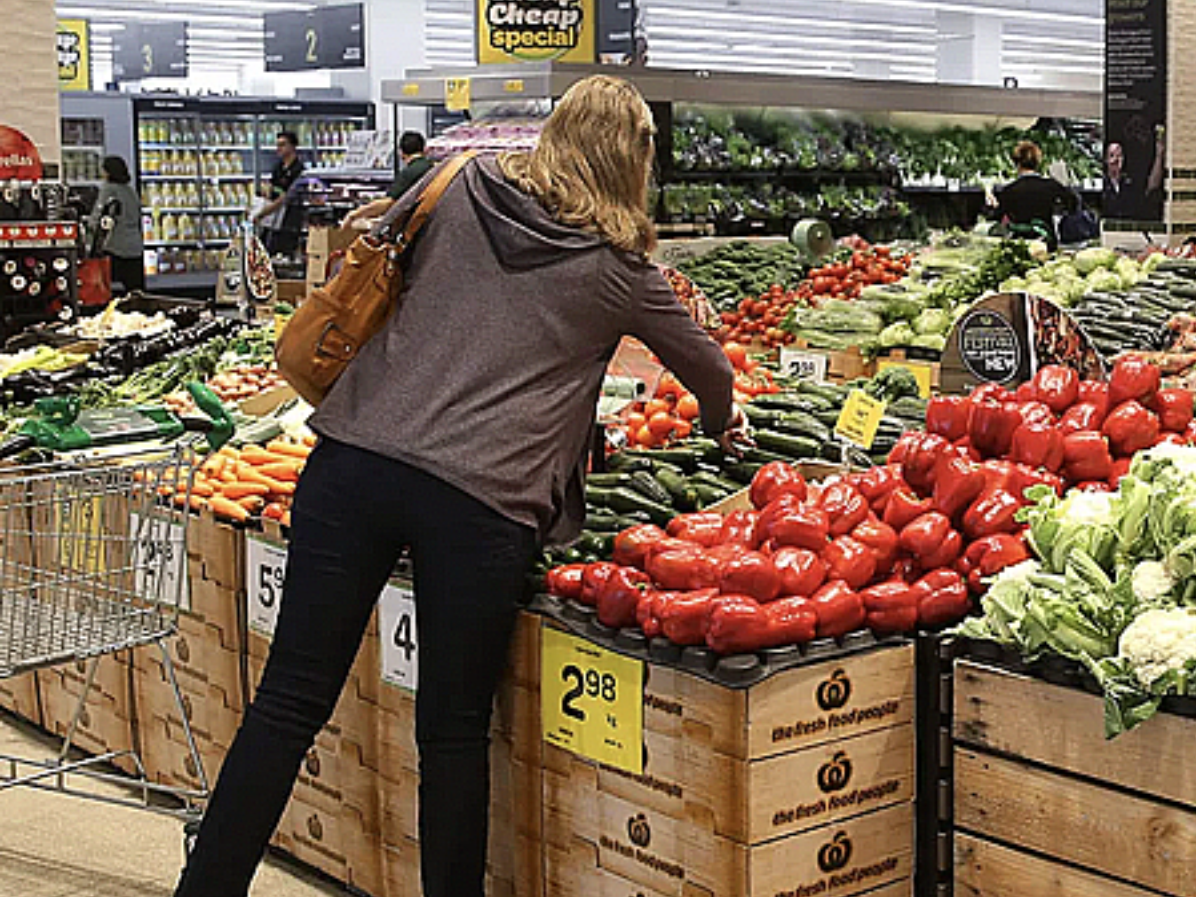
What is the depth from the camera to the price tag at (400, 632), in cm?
401.2
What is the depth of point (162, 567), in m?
4.293
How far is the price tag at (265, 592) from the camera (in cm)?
450.8
